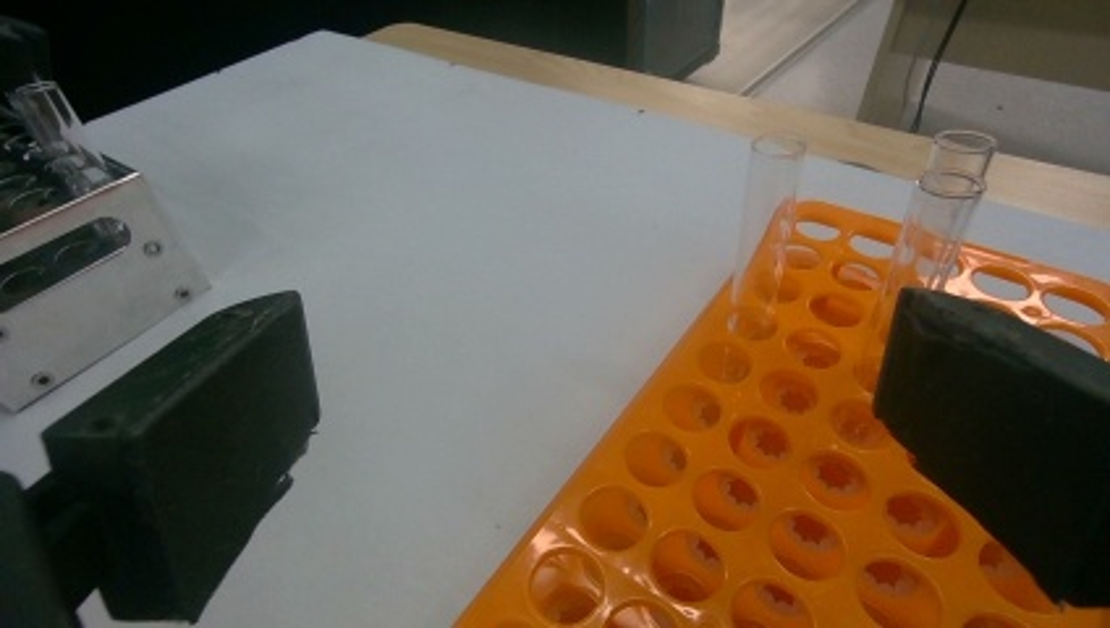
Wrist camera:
(1) To drag the test tube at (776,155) toward the middle of the image, which side of it do you hold, right or left?
a) left
b) right
Solution: a
(2) If someone accidentally deleted half the image and the test tube vanished, which half went, right or left?
a) right
b) left
Solution: a
